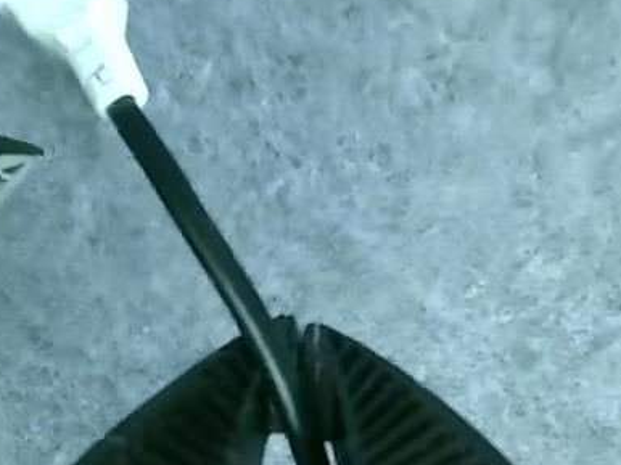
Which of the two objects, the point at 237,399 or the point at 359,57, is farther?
the point at 359,57

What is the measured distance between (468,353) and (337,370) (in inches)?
2.89

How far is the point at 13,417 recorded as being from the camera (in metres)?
0.189

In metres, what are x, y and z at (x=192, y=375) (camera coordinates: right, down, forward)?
(-0.018, 0.021, 0.111)

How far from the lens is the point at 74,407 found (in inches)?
7.35

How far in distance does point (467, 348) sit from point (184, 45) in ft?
0.319

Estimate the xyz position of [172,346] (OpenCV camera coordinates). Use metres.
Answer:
(-0.033, 0.028, 0.180)

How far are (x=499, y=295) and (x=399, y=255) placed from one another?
2.6 cm

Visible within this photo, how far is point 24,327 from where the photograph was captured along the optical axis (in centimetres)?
18.0

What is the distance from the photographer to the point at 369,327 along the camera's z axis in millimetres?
177

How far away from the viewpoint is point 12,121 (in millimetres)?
163

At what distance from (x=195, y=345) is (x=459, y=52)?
9.3 centimetres

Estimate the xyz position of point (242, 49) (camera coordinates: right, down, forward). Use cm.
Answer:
(-1.5, -3.9, 15.5)

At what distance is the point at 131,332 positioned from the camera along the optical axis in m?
0.179

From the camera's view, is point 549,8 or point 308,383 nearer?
point 308,383

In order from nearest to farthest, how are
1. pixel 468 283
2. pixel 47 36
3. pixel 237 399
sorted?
pixel 237 399, pixel 47 36, pixel 468 283

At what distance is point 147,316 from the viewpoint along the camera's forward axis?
0.582 ft

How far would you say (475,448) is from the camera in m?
0.096

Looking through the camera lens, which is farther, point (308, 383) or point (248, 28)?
point (248, 28)

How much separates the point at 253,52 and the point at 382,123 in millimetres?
32

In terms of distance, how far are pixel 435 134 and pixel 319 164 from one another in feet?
0.088

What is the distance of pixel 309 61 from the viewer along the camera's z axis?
6.12 inches

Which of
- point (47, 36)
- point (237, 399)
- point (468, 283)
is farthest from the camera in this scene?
point (468, 283)
